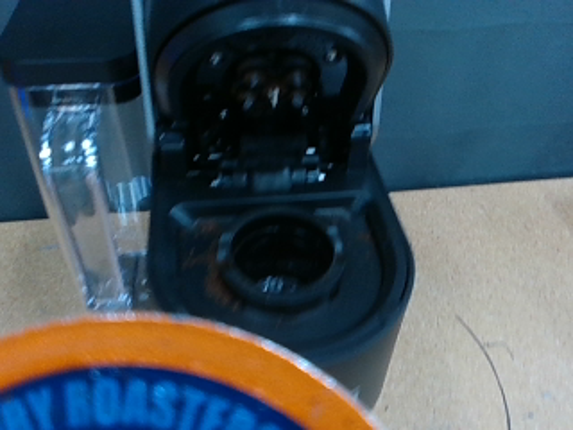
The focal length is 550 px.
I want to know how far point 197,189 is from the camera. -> around 27.4 cm
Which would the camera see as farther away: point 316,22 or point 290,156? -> point 290,156
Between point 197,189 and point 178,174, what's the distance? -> around 1.3 cm
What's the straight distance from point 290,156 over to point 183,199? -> around 5.7 cm
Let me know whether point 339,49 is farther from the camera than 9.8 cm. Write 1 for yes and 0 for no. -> 1
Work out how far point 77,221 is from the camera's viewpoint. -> around 31.5 cm
